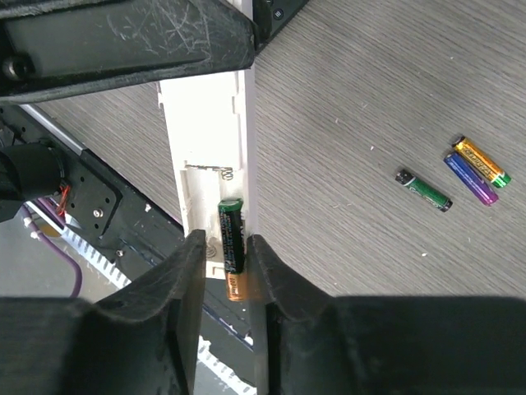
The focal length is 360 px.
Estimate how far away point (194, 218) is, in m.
0.148
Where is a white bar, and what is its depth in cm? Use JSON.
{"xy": [208, 102], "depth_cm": 11.9}
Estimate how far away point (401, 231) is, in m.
0.284
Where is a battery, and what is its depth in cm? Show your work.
Pixel: (454, 160)
Edge pixels: (448, 153), (493, 202)
Size in pixels = √((493 - 448)² + (202 - 153)²) = 67 px
Physical size ≈ 4.5 cm
Distance from the camera = focal length × physical size / size in pixels = 360 × 4.5 / 67 = 24.2 cm
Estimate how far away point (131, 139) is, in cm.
37.0
